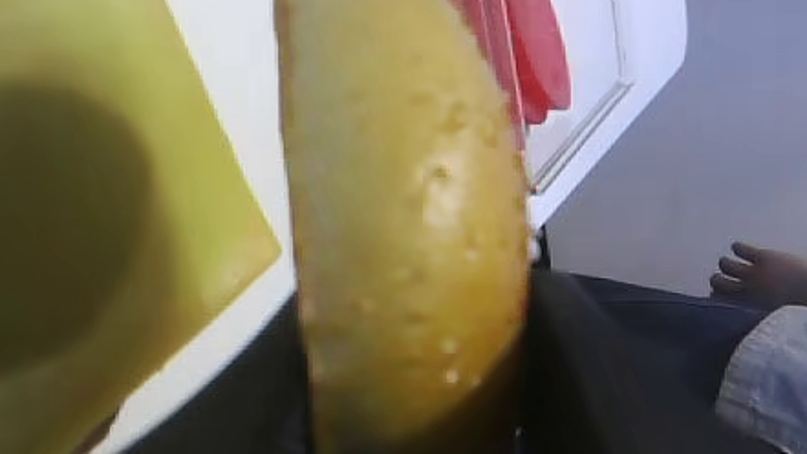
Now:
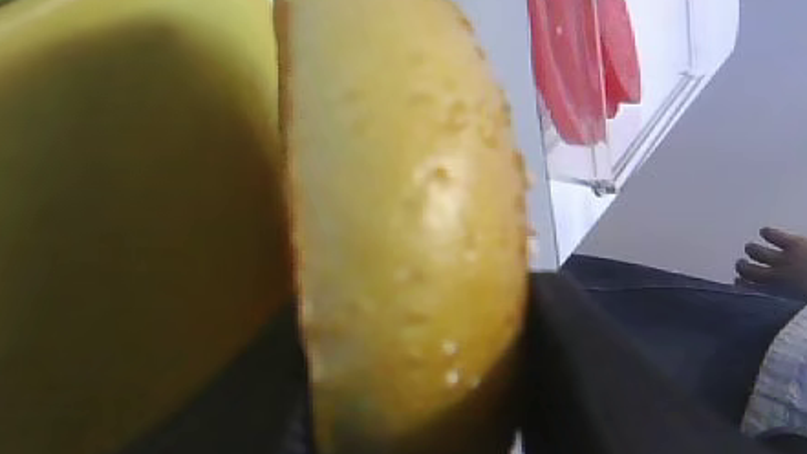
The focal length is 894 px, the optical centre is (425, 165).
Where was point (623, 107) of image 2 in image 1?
[551, 114]
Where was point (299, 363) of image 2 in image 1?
on the gripper
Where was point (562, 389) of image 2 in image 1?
on the gripper
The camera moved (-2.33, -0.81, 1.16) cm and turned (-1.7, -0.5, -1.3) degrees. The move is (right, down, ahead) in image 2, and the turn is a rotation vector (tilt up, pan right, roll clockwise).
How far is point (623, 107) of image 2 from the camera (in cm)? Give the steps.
Match in image 1: (551, 114)
Lens distortion: small
Without the rotation = (551, 114) rotated by (1.7, 0.5, 1.3) degrees = (561, 90)
Parallax in x = 561 - 623 = -62 px
Pixels from centre = 561 - 425 = 136 px
Depth = (focal length × move right - pixels from centre × move ahead) / parallax = (894 × (-2.33) - 136 × 1.16) / (-62) = (-2083.02 - 157.76) / (-62) = -2240.78 / (-62) = 36.1 cm
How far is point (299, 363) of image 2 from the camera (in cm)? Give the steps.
Match in image 1: it moves with the camera, so can't triangulate
Estimated depth ≈ 9.1 cm
